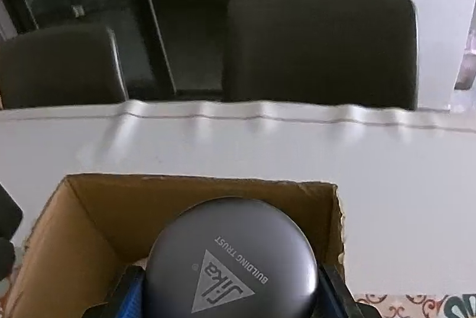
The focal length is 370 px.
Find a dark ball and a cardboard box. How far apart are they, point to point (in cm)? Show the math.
Dark ball: at (229, 294), depth ≈ 10.0 cm
Cardboard box: at (98, 224), depth ≈ 34.8 cm
Gap in the image plane ≈ 13.2 cm
Depth gap = 34.8 − 10.0 = 24.8 cm
Distance = √(gap in the image plane² + depth gap²) = √(13.2² + 24.8²) = 28.1 cm
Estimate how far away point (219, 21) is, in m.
2.279
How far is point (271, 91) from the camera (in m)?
0.703
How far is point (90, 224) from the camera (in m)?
0.339
